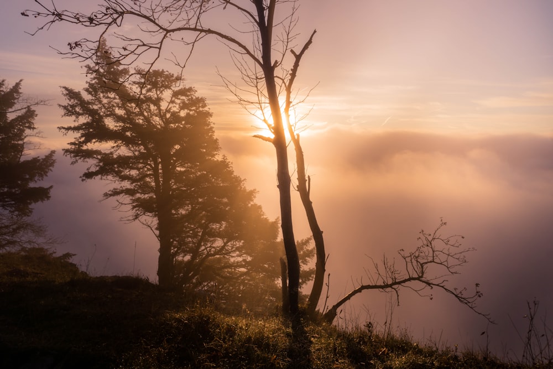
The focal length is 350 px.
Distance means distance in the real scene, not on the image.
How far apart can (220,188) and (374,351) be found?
12.8m

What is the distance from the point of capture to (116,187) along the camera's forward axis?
16906mm

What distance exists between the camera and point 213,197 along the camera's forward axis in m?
17.2

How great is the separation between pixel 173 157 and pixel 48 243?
16756 millimetres

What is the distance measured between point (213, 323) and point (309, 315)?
8.76 ft

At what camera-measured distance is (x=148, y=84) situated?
1609 centimetres

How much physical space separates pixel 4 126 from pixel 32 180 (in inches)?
142

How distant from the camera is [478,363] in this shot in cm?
512

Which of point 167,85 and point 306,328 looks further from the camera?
point 167,85

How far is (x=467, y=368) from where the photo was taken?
4902 millimetres

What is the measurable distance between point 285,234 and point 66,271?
27.6ft

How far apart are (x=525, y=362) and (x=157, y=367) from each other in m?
5.37

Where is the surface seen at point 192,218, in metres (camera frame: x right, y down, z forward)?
(-4.00, 1.61, 16.52)

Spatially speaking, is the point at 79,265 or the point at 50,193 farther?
the point at 50,193

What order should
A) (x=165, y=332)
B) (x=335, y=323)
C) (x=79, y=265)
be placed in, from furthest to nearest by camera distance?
(x=79, y=265) → (x=335, y=323) → (x=165, y=332)

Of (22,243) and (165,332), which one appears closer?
(165,332)

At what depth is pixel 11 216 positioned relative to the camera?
2298 cm

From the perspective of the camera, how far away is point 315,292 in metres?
8.25

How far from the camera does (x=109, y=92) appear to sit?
1630 centimetres

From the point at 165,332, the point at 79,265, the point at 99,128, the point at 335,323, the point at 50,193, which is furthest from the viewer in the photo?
the point at 50,193

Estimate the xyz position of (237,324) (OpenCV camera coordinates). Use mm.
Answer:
(-632, 2268, 5602)

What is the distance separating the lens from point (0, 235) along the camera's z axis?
24500mm

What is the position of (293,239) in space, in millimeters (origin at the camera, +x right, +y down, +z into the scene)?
(364, 1157, 7227)
